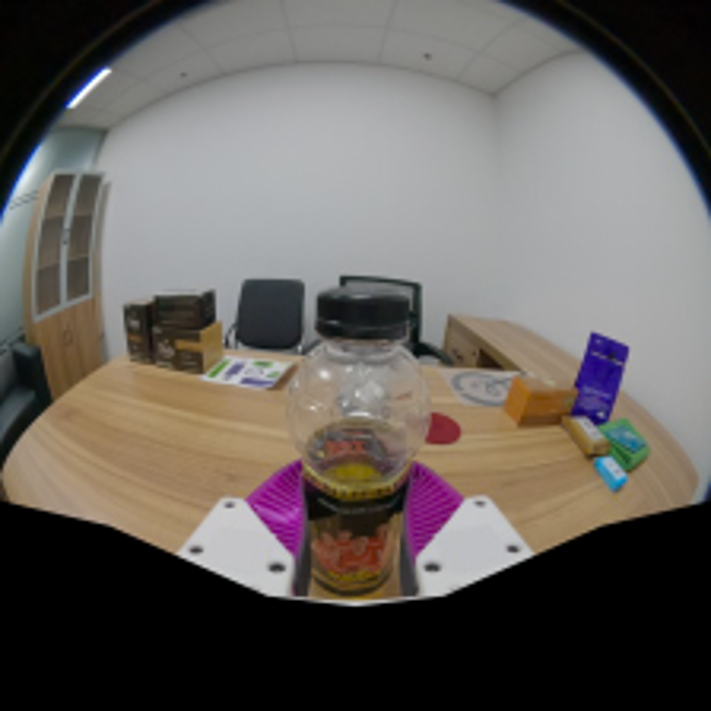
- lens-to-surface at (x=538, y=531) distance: 22.0 centimetres
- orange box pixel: (x=538, y=401)
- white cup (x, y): not in this picture
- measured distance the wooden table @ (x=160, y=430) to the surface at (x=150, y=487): 12.4 centimetres
